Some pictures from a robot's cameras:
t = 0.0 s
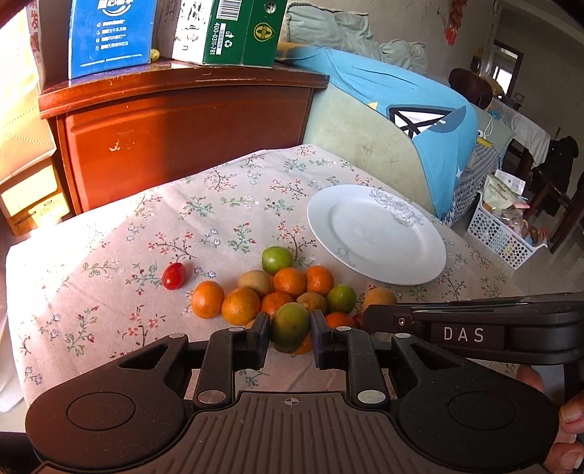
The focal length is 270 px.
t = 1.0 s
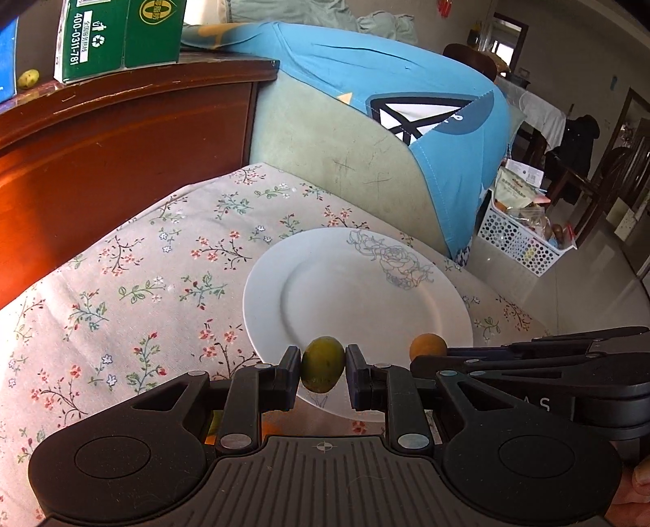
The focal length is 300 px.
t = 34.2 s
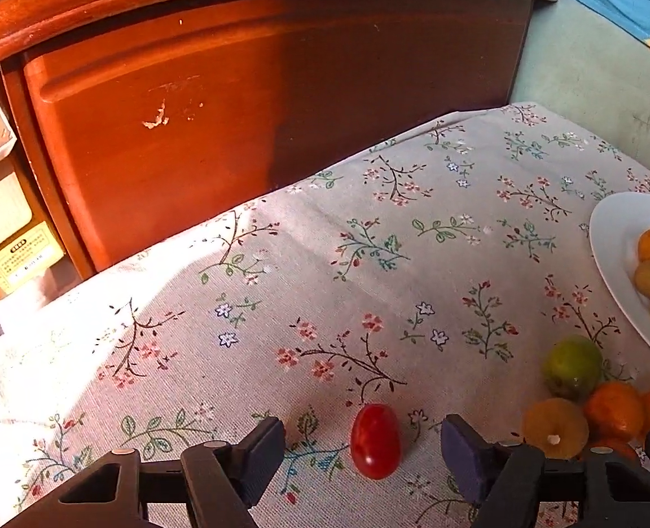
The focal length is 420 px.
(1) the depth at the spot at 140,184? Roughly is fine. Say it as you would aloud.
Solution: Twenty-three centimetres
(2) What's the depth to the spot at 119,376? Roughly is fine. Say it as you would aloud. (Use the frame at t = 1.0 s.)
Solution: Seventeen centimetres
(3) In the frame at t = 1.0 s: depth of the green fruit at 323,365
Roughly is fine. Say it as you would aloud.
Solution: Fourteen centimetres
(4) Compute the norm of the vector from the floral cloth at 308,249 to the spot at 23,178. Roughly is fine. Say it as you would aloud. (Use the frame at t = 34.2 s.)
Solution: Twenty-four centimetres
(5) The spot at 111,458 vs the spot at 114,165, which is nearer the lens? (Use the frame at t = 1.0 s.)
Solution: The spot at 111,458
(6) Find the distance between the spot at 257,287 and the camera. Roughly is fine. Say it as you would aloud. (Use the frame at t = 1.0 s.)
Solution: Twenty-four centimetres
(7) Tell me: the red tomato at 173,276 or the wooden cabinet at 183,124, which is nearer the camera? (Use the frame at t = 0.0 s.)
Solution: The red tomato
